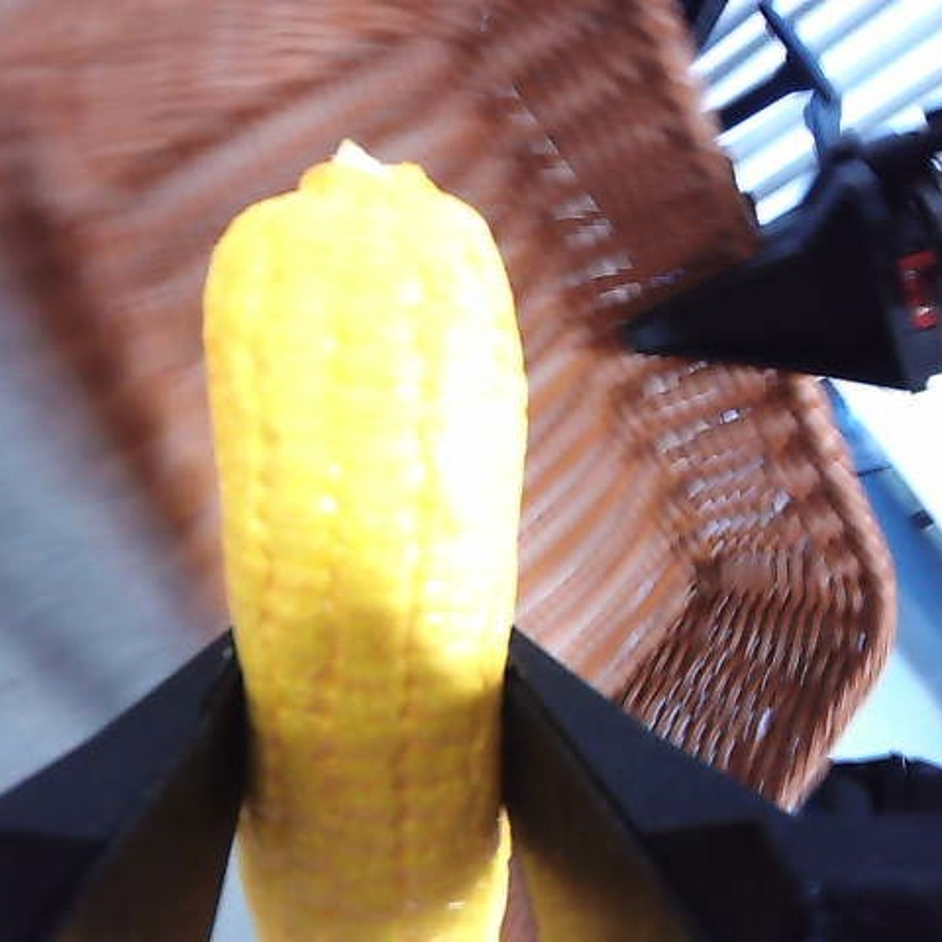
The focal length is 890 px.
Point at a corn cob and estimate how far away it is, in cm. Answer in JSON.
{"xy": [367, 530], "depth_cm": 9.9}
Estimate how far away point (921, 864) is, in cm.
7.2
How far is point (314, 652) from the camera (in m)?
0.10
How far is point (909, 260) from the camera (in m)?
0.26
